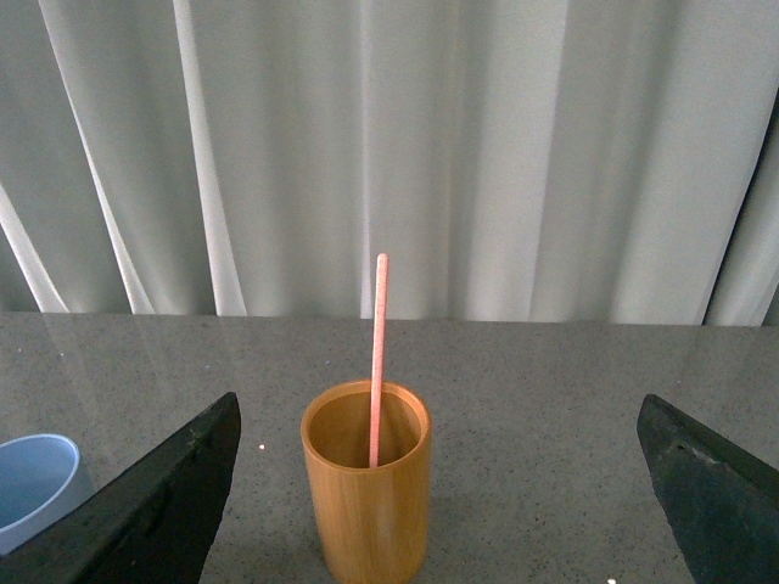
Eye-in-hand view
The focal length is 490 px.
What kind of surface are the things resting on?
They are on a dark grey, speckled surface.

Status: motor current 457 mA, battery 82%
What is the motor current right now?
457 mA

What's the distance between the gripper's fingertips and the point at <365, 478>?
19.8 cm

Is the chopstick at <379, 355> less than 12 cm from the gripper's fingertips? True or false?
false

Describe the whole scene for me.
A dark grey speckled surface stretches out in front of a pale grey curtain. An orange-brown cup holding a pink stick stands near the middle, and a light blue container is partly visible at the left edge. Two dark gripper fingers reach in from the lower left and lower right.

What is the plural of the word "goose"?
The plural of "goose" is "geese".

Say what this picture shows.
An orange-brown cup with a thin pink stick standing in it sits on a dark grey surface, with part of a light blue container at the left and dark gripper fingers at the sides.

